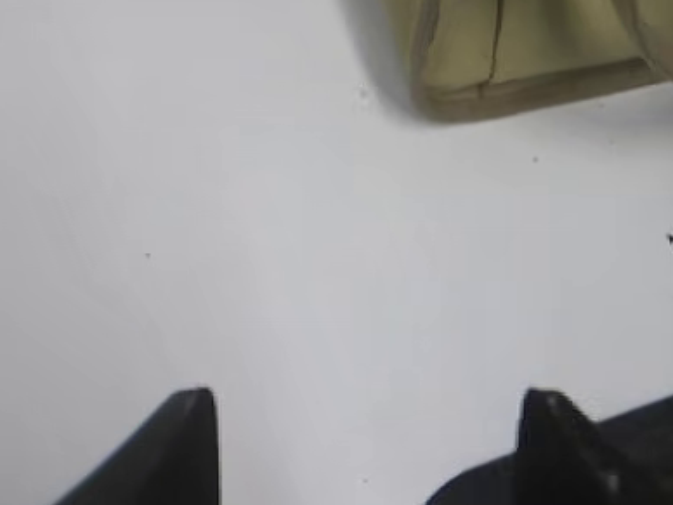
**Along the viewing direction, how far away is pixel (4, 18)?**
Relative to the camera, pixel (4, 18) sits at a depth of 0.380 m.

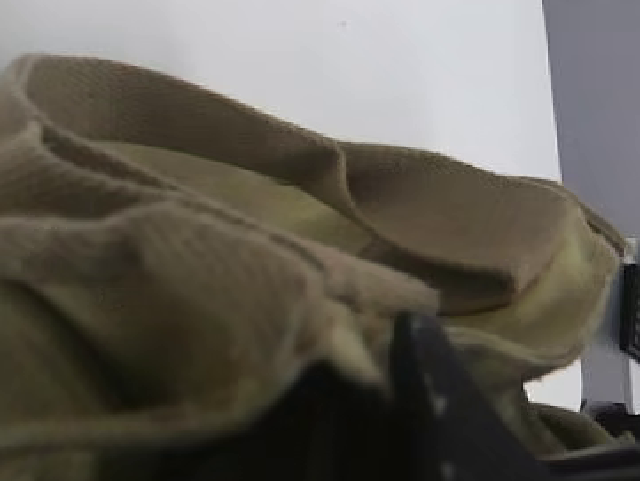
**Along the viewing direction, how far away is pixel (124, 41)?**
Relative to the camera, pixel (124, 41) sits at a depth of 0.345 m.

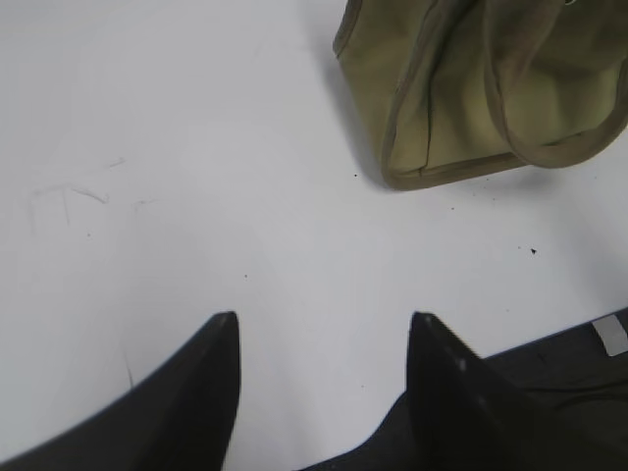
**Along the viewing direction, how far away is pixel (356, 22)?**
Relative to the camera, pixel (356, 22) sits at a depth of 0.372 m.

